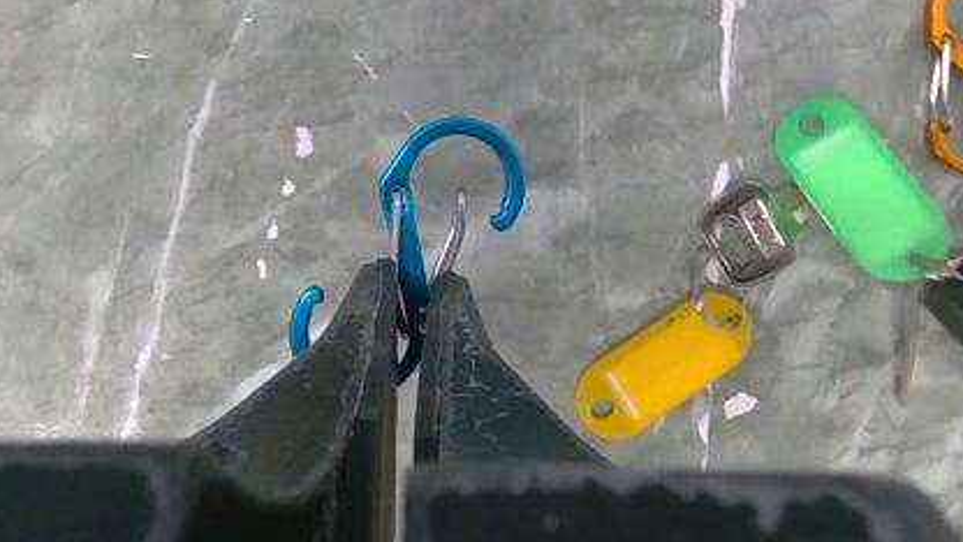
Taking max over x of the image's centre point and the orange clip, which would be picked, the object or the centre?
The object

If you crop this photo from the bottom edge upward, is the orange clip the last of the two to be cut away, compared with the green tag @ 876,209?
Yes

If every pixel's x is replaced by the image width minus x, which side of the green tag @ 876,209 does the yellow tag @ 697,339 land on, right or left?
Right

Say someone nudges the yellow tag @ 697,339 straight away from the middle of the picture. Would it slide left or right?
Right

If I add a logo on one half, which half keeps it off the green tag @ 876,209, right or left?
Left

